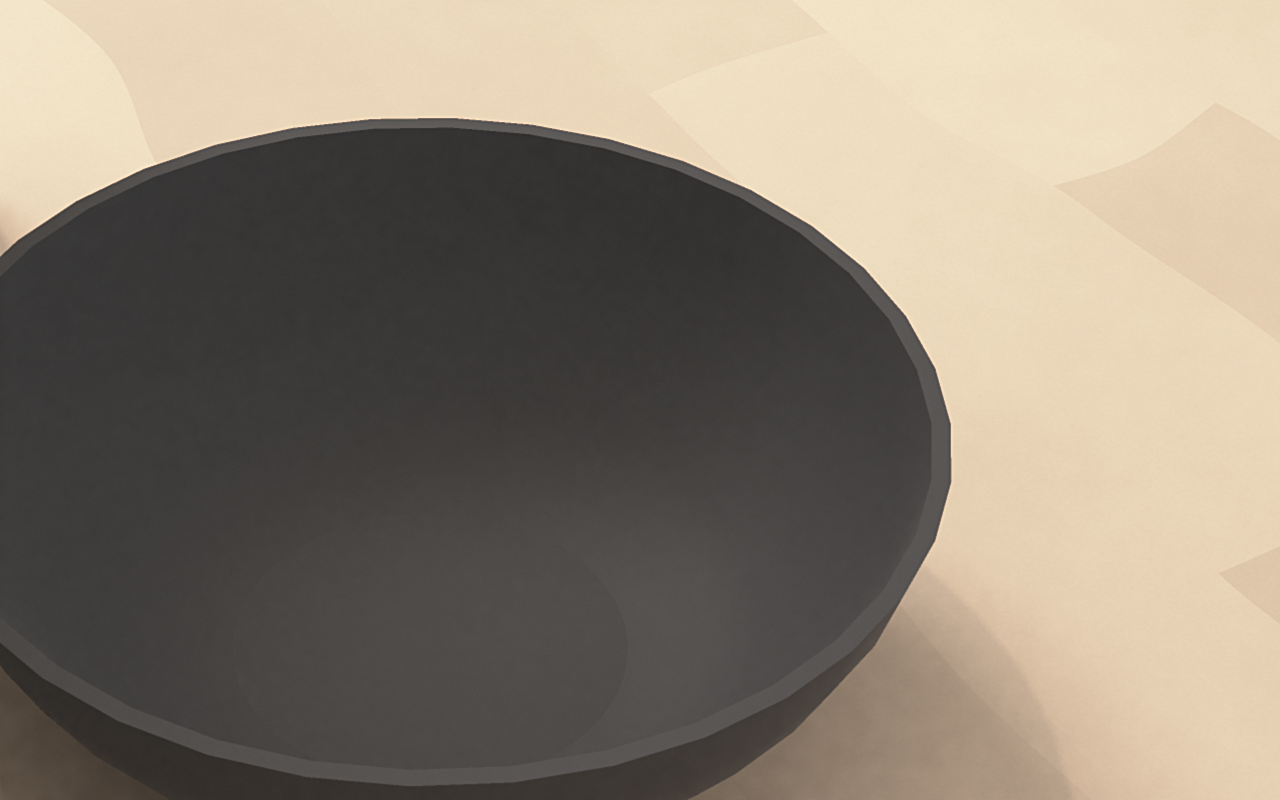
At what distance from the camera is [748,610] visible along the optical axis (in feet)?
1.632

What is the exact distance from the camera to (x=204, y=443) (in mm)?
519

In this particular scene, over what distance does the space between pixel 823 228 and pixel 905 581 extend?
0.555 feet

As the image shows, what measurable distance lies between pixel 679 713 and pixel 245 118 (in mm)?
192

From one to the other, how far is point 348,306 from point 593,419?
0.047 meters

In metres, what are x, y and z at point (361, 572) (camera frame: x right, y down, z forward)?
(-0.046, 0.029, 0.512)

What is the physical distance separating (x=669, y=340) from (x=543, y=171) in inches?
1.43

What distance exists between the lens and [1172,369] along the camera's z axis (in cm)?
57.2

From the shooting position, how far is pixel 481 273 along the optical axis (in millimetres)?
535

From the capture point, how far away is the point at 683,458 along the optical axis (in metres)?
0.522

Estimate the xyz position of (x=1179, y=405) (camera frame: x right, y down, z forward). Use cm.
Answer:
(9.9, 0.1, 56.4)

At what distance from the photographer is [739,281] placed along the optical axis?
0.519m

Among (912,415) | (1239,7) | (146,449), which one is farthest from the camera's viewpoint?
(1239,7)

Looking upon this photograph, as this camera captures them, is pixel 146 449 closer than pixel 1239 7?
Yes

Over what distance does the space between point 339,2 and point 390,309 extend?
142mm

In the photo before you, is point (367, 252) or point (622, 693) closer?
point (622, 693)

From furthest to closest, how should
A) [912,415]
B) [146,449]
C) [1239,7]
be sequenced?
[1239,7] → [146,449] → [912,415]

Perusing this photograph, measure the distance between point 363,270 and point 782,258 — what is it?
75 millimetres

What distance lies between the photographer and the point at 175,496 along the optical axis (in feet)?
1.682

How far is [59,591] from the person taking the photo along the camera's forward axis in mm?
482

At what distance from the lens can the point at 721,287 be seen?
0.522m

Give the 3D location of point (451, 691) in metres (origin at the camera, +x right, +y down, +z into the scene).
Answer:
(-0.030, 0.047, 0.491)

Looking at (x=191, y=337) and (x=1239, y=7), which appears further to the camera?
(x=1239, y=7)
